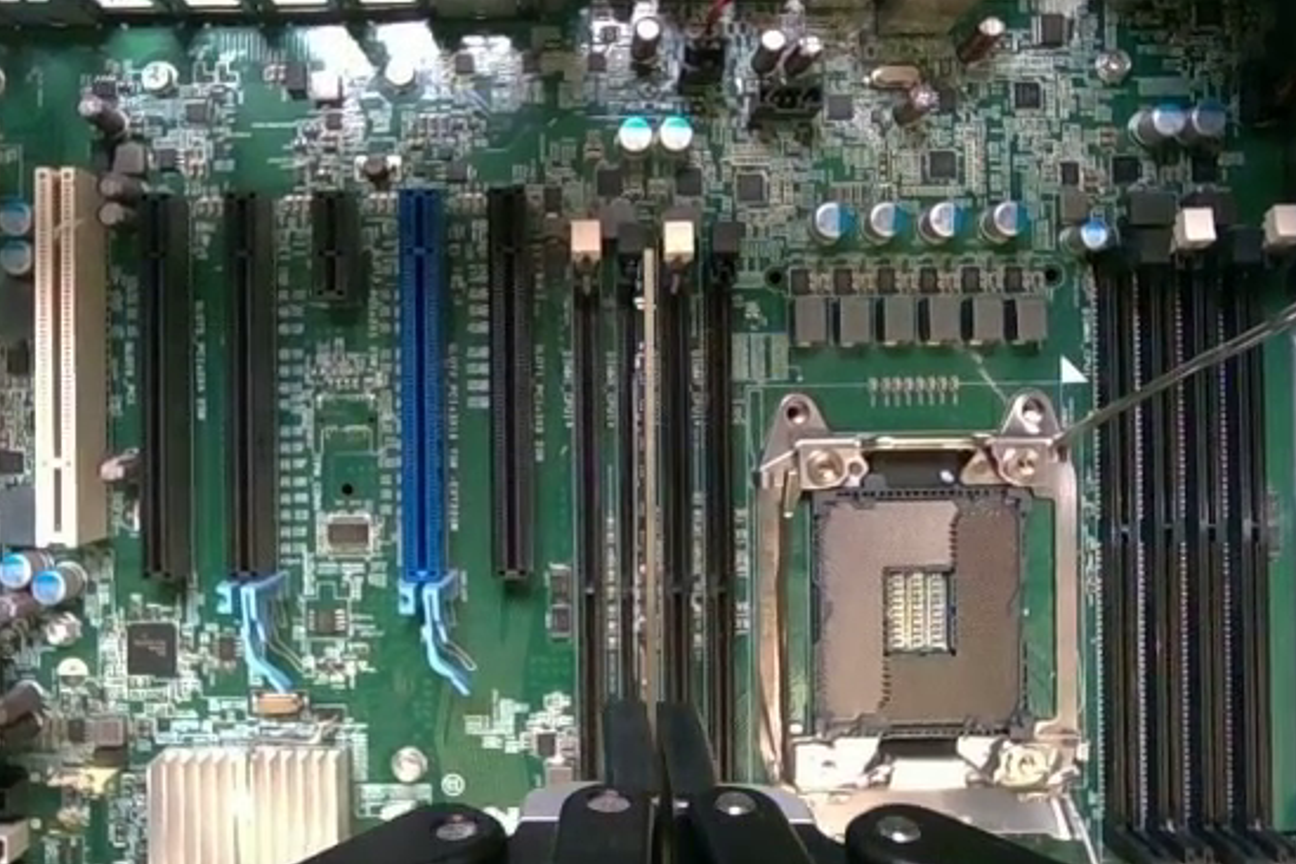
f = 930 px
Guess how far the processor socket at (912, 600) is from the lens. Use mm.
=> Approx. 220 mm.
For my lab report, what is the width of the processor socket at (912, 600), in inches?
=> Approx. 1.9 in.
